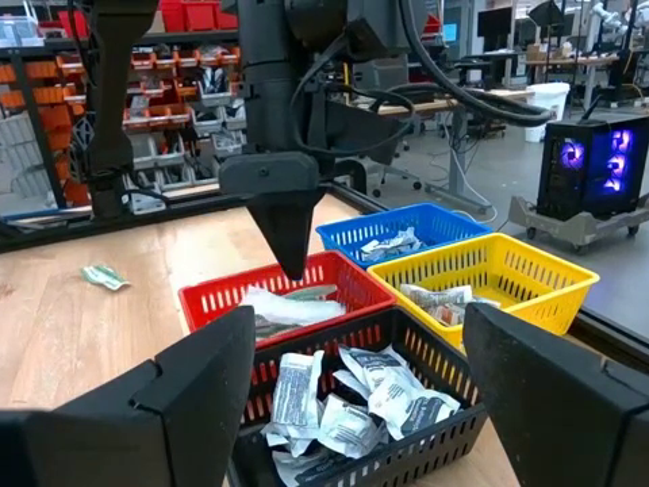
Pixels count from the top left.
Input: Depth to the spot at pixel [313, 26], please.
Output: around 0.9 ft
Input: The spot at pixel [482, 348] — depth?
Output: around 0.3 ft
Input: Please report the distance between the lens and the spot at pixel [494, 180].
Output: around 11.0 ft
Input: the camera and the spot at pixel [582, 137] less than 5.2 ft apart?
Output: nope
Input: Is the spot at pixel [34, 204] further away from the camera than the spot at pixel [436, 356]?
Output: yep
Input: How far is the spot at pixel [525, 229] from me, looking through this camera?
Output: around 8.4 ft
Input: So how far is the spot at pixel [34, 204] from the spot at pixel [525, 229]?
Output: around 9.5 ft
